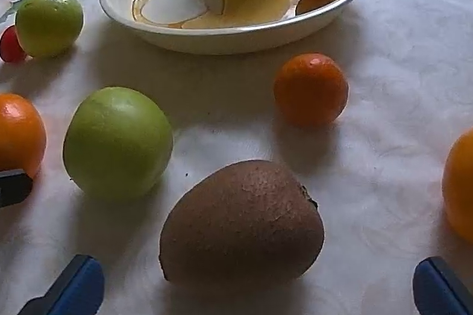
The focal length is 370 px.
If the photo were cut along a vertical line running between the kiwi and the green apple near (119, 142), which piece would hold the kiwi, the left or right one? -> right
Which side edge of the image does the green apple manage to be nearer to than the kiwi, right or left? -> left
